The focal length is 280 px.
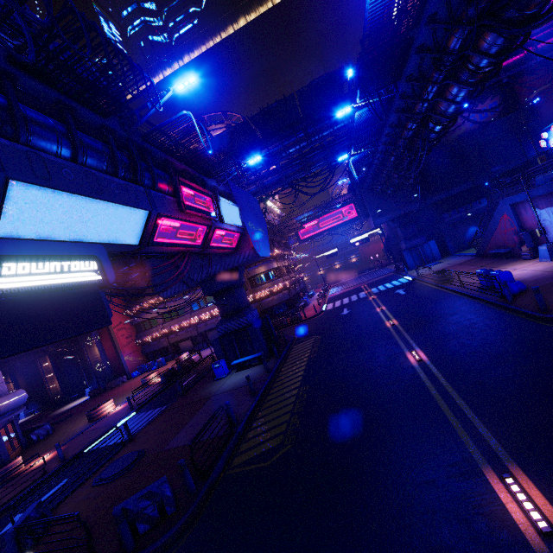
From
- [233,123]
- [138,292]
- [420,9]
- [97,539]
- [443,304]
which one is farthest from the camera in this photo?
[138,292]

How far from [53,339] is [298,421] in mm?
9144

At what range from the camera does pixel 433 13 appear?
9.98m

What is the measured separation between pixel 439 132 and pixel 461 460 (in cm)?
1869

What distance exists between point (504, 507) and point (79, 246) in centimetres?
924

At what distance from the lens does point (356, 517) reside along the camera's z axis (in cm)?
600

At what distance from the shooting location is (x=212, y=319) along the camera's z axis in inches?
1539

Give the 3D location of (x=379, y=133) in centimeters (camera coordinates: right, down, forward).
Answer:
(753, -1042, 2016)

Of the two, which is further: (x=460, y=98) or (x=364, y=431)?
(x=460, y=98)

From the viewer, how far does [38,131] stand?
7223 millimetres

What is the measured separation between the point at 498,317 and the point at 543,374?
5.57 metres

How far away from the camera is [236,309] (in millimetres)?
22188

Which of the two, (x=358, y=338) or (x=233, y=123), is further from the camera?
(x=233, y=123)

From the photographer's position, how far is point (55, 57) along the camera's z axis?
7.03 m

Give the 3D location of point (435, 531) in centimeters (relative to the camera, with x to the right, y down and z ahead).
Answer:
(294, 473, 512)

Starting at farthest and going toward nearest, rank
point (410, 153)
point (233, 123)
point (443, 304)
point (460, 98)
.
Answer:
1. point (233, 123)
2. point (410, 153)
3. point (443, 304)
4. point (460, 98)

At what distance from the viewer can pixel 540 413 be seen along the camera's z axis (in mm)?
6785

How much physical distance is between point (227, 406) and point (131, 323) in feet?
117

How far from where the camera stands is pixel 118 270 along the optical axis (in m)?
25.9

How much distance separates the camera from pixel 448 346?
12094 mm

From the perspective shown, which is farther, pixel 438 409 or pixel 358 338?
pixel 358 338

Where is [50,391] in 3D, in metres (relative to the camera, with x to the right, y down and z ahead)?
(-32.97, 16.83, 40.34)

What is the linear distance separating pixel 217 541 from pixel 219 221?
13524 mm
